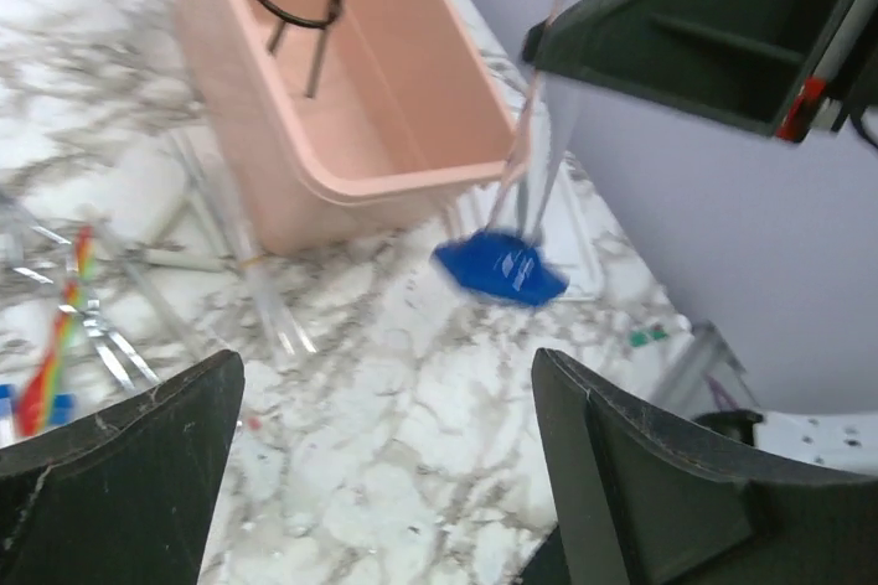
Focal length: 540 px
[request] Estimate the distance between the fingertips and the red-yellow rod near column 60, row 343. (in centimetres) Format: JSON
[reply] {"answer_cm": 29.3}
